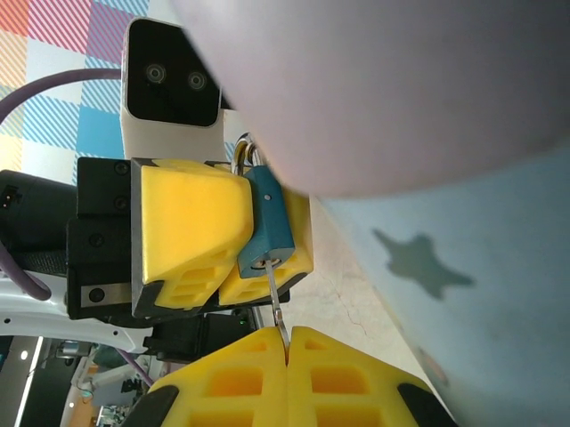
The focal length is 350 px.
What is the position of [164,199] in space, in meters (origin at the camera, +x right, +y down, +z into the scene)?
(-0.032, -0.004, 0.095)

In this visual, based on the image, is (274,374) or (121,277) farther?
(121,277)

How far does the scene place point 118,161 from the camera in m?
0.148

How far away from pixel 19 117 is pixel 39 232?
56.7cm

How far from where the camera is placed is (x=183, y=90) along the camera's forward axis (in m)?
0.159

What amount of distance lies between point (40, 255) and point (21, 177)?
0.166 ft

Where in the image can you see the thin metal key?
(276, 307)

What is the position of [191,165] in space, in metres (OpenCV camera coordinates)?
(-0.030, -0.017, 0.117)

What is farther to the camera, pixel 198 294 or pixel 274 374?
pixel 198 294

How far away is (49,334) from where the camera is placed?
0.391 metres

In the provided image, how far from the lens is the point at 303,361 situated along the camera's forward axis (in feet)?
0.235

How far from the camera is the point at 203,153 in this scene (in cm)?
17.4

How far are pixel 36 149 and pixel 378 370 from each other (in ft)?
2.488

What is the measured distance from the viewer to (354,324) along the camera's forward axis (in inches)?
10.76

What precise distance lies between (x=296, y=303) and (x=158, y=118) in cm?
28.1

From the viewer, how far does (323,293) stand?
33.1 centimetres

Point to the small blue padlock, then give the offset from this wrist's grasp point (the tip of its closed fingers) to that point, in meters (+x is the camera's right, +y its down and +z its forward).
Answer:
[267, 222], offset (-0.005, -0.033, -0.005)

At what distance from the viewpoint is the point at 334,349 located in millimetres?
77

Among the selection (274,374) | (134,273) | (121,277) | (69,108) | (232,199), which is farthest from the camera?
(69,108)
